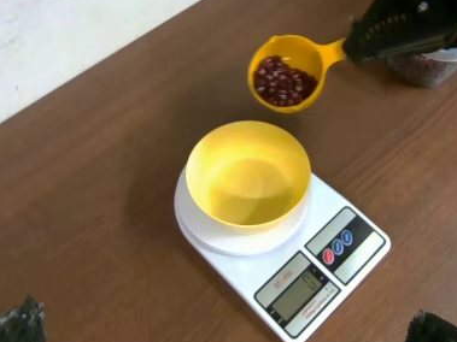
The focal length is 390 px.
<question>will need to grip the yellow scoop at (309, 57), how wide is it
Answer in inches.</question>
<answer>It measures about 2.6 in.</answer>
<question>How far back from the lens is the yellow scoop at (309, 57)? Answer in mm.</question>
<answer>It's roughly 331 mm from the lens.</answer>
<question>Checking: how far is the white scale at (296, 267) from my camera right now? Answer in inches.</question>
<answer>That's 15.4 in.</answer>
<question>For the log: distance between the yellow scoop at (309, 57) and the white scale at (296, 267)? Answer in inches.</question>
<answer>About 7.8 in.</answer>
